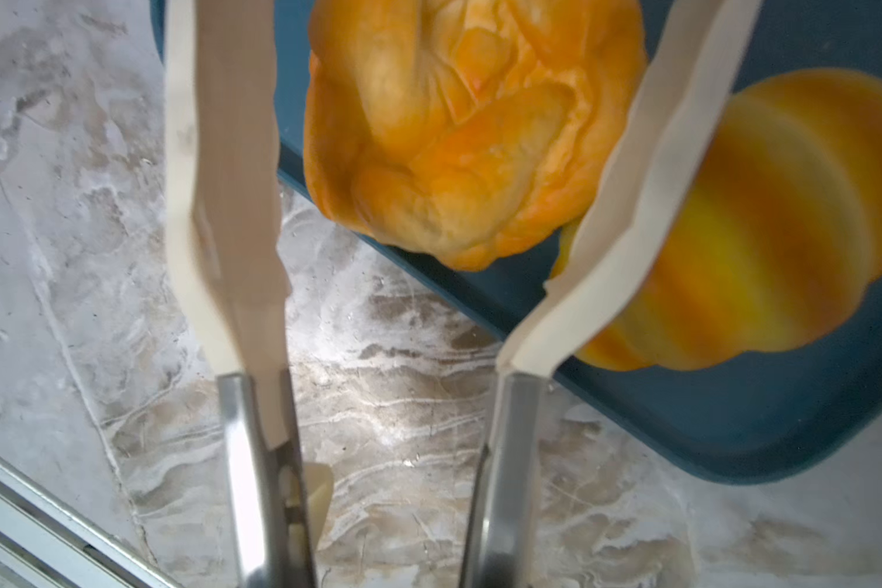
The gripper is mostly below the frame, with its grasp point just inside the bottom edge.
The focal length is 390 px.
Query: side-to-side offset of the folded bun at (468, 128) from fingertips
(Unit: m) Use signs: + is right.
Result: 0.019
Query: I need the offset from my fingertips to the striped croissant at (772, 224) along my own left/right, up/down and forward/back axes. (Unit: m) Use signs: + is right and down and forward.
Result: 0.083, -0.071, 0.024
